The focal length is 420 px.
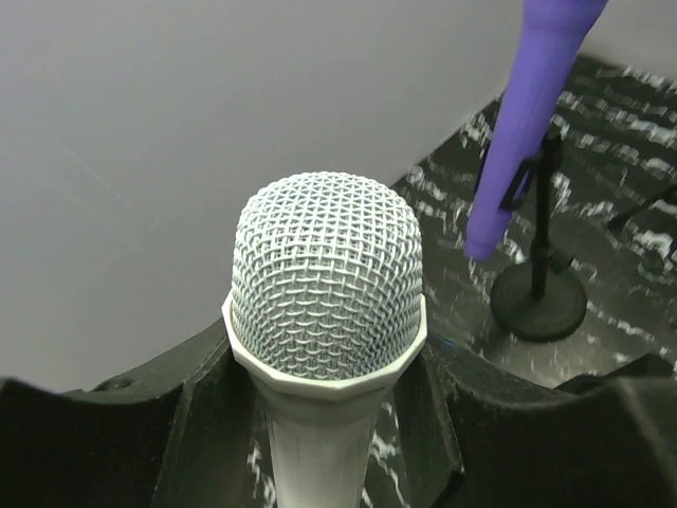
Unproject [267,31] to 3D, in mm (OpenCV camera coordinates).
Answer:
(-72, -257, 467)

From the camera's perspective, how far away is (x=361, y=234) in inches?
3.53

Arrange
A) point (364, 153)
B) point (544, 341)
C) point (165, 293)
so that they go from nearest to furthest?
point (544, 341) → point (165, 293) → point (364, 153)

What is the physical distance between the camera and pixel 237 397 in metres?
0.10

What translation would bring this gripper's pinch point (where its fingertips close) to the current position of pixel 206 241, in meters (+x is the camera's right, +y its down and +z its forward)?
(-0.174, -0.040, 0.440)

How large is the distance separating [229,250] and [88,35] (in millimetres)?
318

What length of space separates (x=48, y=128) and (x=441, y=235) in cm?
52.2

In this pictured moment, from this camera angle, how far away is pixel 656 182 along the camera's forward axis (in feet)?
1.89

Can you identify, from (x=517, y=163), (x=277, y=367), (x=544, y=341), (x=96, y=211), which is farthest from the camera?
(x=544, y=341)

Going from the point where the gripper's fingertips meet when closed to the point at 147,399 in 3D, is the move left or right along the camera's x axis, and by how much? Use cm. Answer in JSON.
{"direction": "left", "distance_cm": 2.3}

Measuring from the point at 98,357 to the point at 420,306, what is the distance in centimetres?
62.8

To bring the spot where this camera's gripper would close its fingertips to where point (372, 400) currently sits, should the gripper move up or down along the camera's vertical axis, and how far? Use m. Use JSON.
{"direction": "down", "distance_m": 0.018}

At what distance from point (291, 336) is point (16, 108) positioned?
0.43 meters

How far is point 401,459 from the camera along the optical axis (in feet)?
1.67

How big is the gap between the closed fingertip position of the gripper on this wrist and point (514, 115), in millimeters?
214

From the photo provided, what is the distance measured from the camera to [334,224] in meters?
0.09

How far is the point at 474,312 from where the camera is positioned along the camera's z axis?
1.871 ft

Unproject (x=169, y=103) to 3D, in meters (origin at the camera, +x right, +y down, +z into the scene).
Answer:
(-0.177, -0.170, 0.453)

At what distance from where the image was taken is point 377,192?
3.90 inches

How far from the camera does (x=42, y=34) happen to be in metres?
0.36

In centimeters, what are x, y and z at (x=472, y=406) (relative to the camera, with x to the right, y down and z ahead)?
(2.1, 2.2, 6.0)

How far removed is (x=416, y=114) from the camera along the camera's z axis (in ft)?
2.21

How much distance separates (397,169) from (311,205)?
2.158ft

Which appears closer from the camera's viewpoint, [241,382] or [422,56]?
[241,382]

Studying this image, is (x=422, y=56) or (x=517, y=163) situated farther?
(x=422, y=56)

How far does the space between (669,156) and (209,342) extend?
2.393 feet

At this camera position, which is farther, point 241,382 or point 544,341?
point 544,341
